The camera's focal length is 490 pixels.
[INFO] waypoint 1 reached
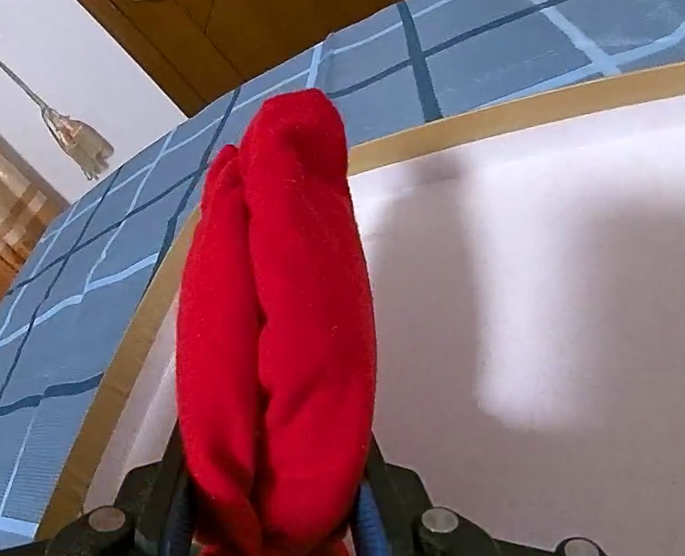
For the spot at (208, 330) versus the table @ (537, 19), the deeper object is the table @ (537, 19).
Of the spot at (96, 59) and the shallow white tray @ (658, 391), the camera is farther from the spot at (96, 59).
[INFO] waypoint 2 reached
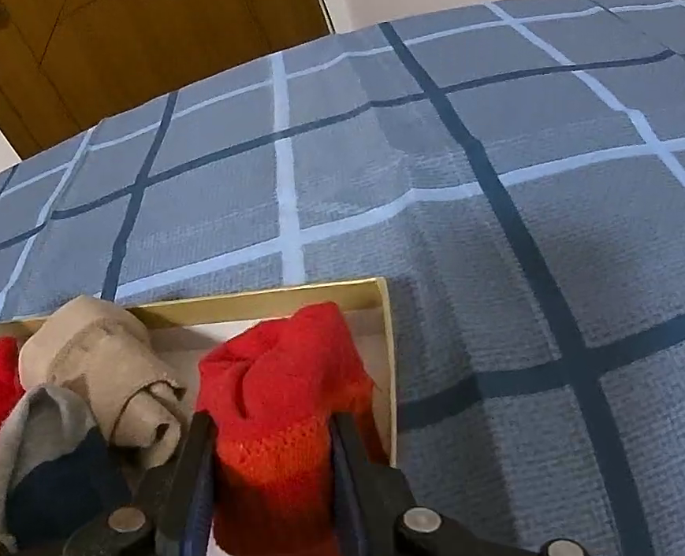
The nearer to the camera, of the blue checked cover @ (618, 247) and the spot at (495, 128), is the blue checked cover @ (618, 247).
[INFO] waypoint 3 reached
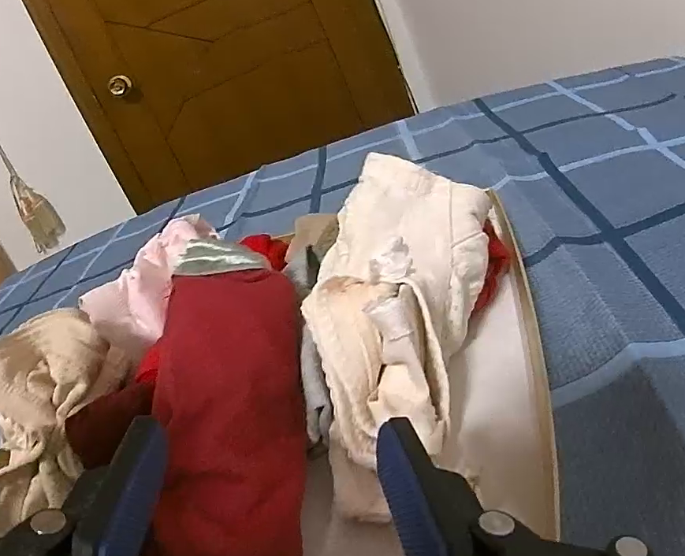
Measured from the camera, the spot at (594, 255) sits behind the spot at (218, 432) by 9.2 cm.
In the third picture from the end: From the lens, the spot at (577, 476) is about 11.3 cm away.
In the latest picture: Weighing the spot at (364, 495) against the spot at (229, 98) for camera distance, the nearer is the spot at (364, 495).
